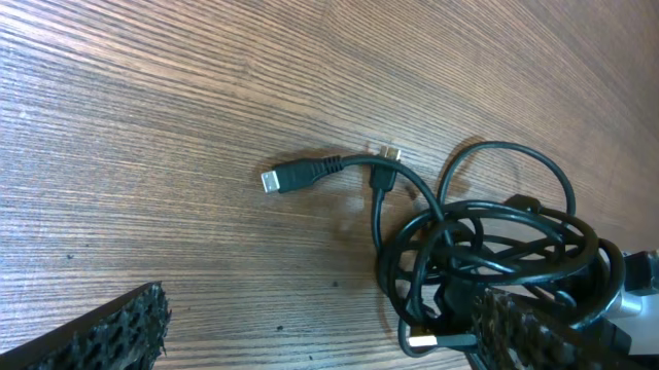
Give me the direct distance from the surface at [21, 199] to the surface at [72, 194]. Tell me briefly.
Around 16 mm.
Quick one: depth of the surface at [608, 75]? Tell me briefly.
Around 370 mm.
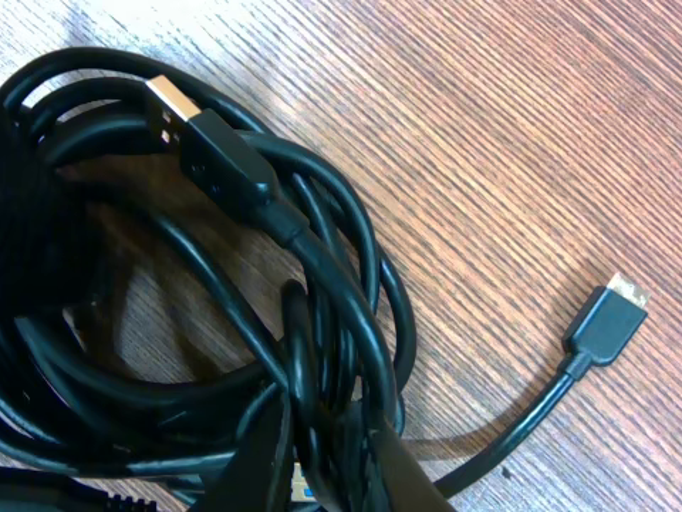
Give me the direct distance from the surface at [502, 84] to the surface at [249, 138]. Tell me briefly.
Around 88 mm.
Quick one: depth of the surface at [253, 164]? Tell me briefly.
Around 102 mm.
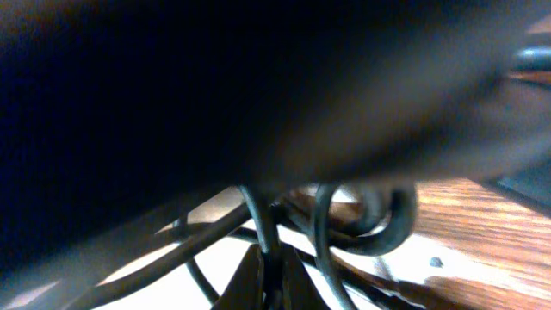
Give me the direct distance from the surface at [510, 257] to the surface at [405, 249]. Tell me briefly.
Around 28 mm.
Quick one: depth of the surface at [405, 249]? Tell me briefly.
Around 93 mm.
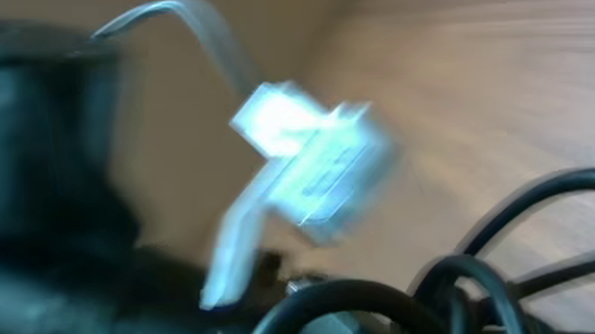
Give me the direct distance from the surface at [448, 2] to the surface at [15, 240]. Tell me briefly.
Around 396 mm.
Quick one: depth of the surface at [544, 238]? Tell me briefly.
Around 253 mm.
